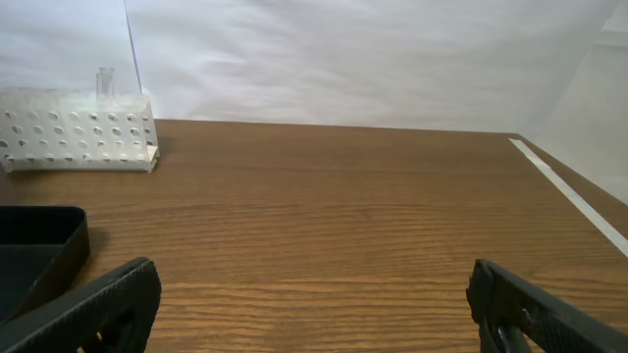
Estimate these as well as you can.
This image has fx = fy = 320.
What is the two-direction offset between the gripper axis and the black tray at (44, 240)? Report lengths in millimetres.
left: 269 millimeters and down: 129 millimeters
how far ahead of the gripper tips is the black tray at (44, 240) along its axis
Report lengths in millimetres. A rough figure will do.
171 millimeters
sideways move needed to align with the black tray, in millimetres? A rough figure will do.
left: 269 millimeters
